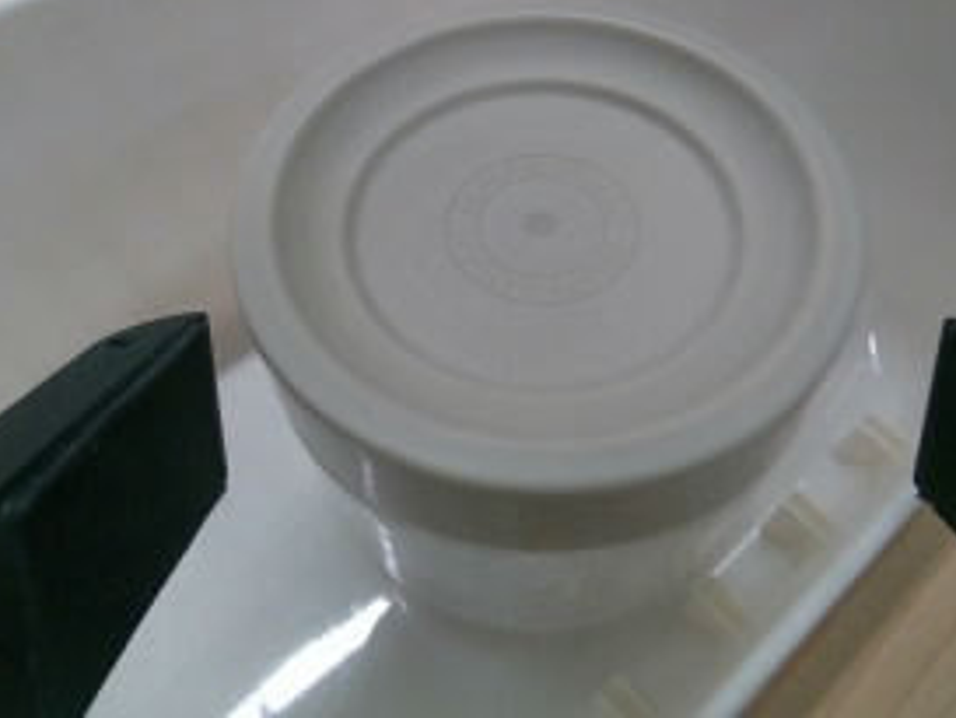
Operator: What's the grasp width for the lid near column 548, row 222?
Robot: about 7.5 centimetres
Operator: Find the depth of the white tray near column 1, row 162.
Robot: about 13.1 centimetres
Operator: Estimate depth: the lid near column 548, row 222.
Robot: about 10.1 centimetres
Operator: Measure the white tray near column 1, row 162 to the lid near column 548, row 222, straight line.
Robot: about 9.9 centimetres
